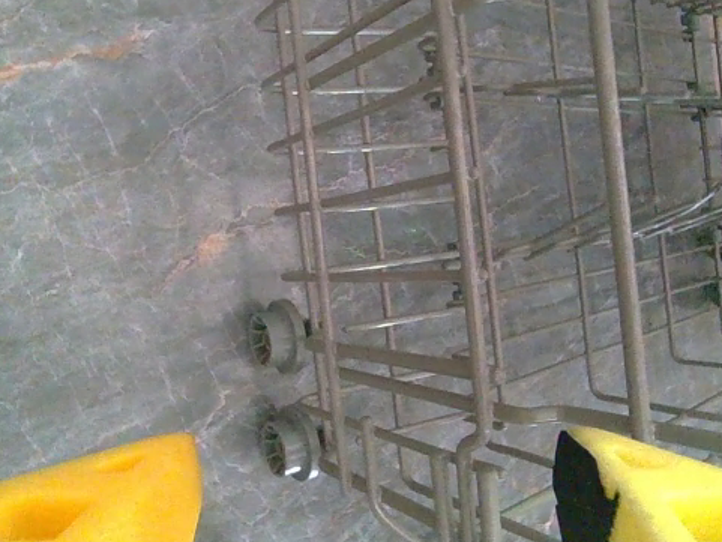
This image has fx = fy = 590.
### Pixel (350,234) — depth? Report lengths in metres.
0.335 metres.

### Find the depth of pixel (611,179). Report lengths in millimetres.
135 millimetres.

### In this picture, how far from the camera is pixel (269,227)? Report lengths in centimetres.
30.6 centimetres.

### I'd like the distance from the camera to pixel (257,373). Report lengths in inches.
11.8 inches.

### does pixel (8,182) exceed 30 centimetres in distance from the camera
No.

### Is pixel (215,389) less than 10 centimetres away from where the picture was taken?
No.

